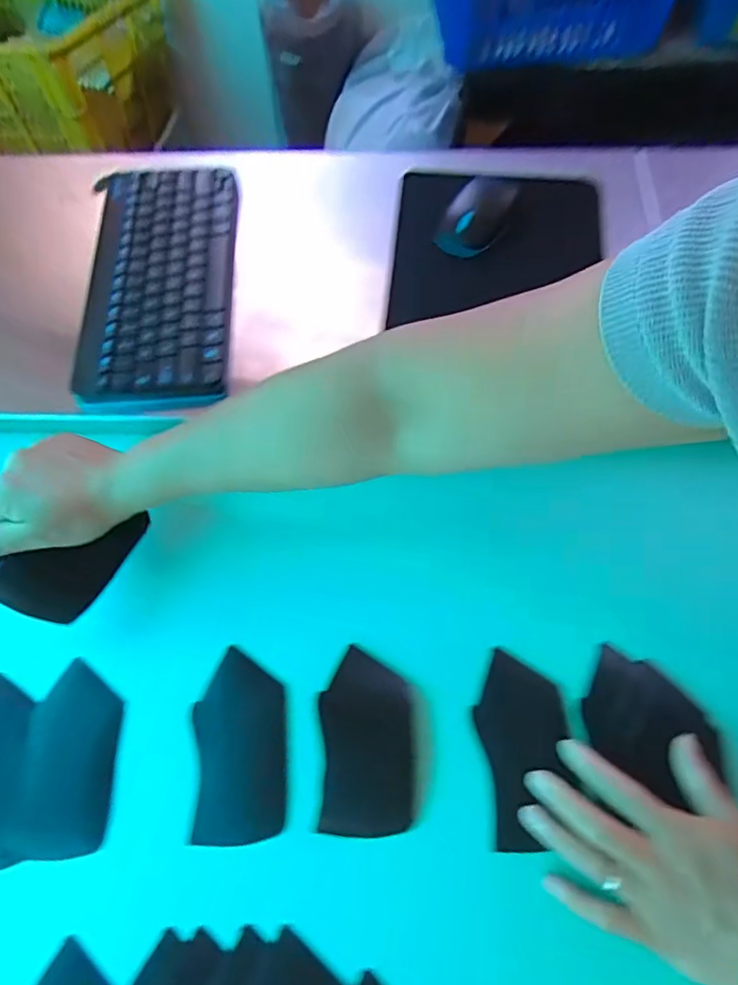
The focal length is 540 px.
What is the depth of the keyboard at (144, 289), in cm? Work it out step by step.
Endpoints: (162, 169), (147, 408)
True size ≈ 23.2 cm
Size in the image = √((162 - 147)² + (408 - 169)²) = 239 px
Distance = focal length × true size / size in the image = 540 × 23.2 / 239 = 52.4 cm
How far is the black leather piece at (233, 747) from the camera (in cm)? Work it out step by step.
Endpoints: (234, 647), (231, 847)
True size ≈ 14.8 cm
Size in the image = √((234 - 231)² + (847 - 647)²) = 200 px
Distance = focal length × true size / size in the image = 540 × 14.8 / 200 = 40.0 cm
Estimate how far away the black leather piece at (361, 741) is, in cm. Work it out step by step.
Endpoints: (354, 645), (353, 838)
True size ≈ 14.1 cm
Size in the image = √((354 - 353)² + (838 - 645)²) = 193 px
Distance = focal length × true size / size in the image = 540 × 14.1 / 193 = 39.5 cm
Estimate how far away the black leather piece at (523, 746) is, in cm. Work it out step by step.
Endpoints: (498, 647), (535, 853)
True size ≈ 15.1 cm
Size in the image = √((535 - 498)² + (853 - 647)²) = 209 px
Distance = focal length × true size / size in the image = 540 × 15.1 / 209 = 39.0 cm
